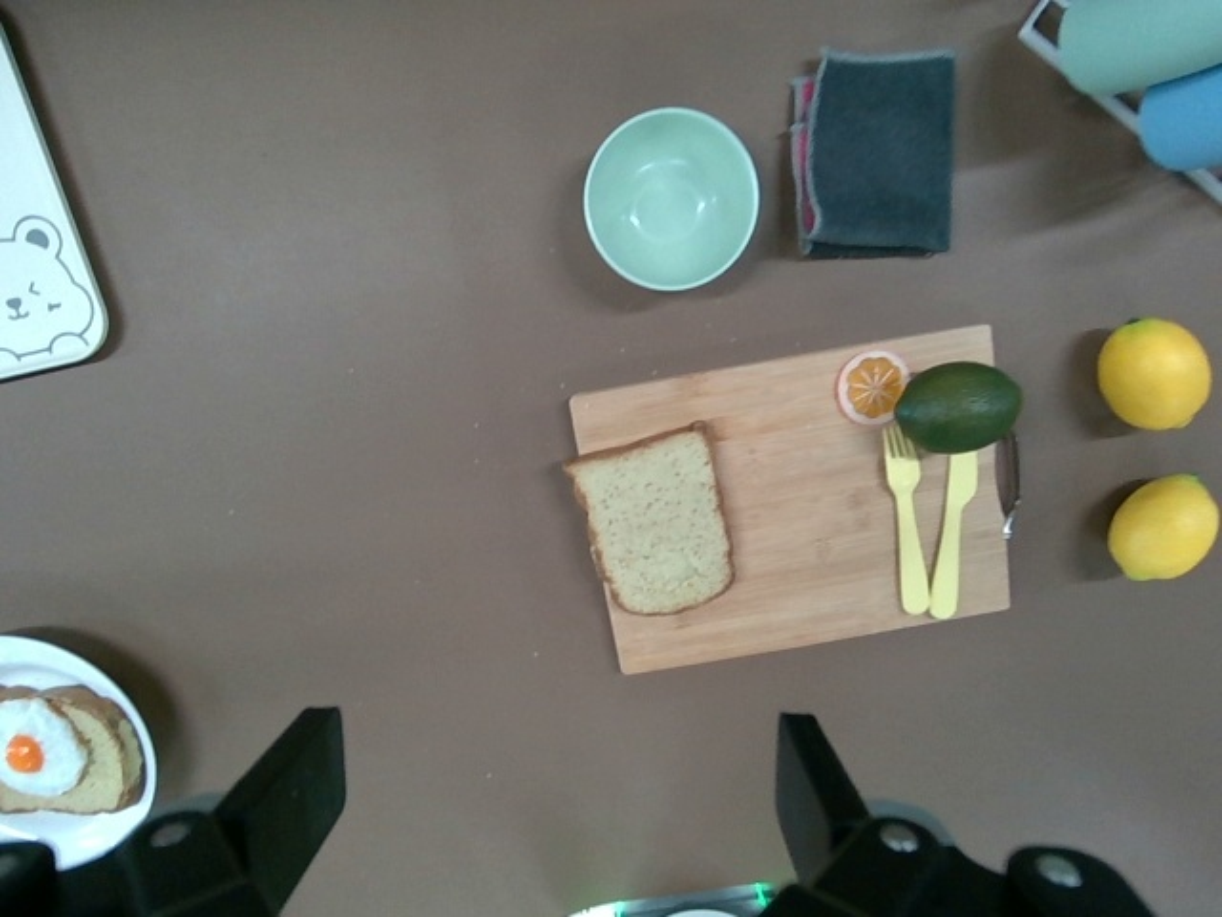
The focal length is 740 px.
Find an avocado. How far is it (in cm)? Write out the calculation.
Location: (961, 405)
Edge pixels: (896, 406), (1020, 406)
Size in pixels = 1020 - 896 = 124 px
True size: about 8.3 cm
Distance from the camera = focal length * true size / size in pixels = 740 * 8.3 / 124 = 49.5 cm
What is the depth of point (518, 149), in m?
0.551
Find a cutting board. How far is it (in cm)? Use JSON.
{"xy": [799, 469], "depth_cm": 58.6}
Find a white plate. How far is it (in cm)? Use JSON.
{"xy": [31, 663], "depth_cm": 61.3}
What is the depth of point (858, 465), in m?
0.584
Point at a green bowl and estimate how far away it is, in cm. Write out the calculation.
Location: (673, 186)
Edge pixels: (672, 107), (672, 289)
Size in pixels = 289 - 107 = 182 px
True size: about 12.1 cm
Distance from the camera = focal length * true size / size in pixels = 740 * 12.1 / 182 = 49.2 cm
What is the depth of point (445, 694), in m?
0.638
